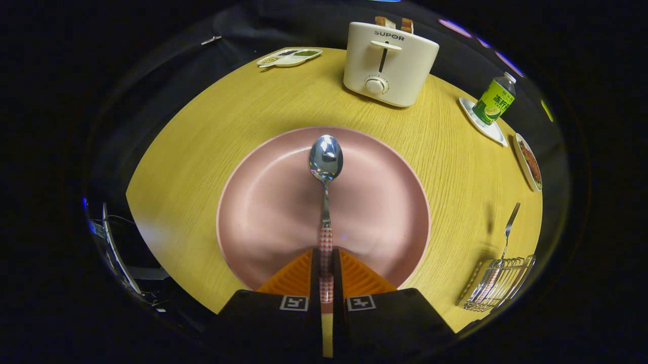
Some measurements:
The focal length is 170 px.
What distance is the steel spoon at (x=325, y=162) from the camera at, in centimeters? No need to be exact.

16

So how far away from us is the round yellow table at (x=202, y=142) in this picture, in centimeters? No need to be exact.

20

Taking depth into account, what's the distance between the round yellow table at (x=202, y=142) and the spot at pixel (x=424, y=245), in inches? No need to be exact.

13

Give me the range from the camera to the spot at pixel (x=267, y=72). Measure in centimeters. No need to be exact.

29

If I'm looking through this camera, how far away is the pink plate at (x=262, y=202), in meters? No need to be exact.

0.16

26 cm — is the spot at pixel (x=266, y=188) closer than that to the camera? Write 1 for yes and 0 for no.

1

